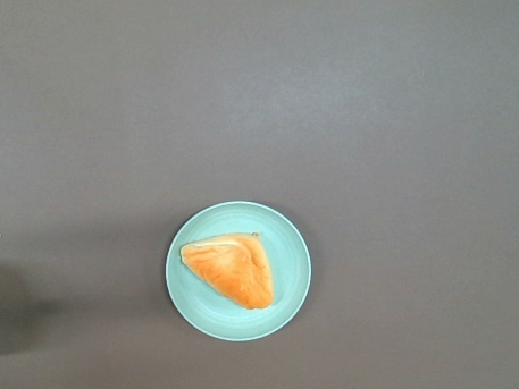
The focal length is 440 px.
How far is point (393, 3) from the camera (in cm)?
55.6
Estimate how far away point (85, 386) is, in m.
0.663
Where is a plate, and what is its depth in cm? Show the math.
Location: (220, 318)
Edges: (166, 271), (310, 271)
Span in the image = 310 − 166 = 144 px
Physical span ≈ 20.1 cm
Depth = focal length × physical span / span in the image = 440 × 20.1 / 144 = 61.4 cm
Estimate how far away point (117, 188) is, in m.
0.604
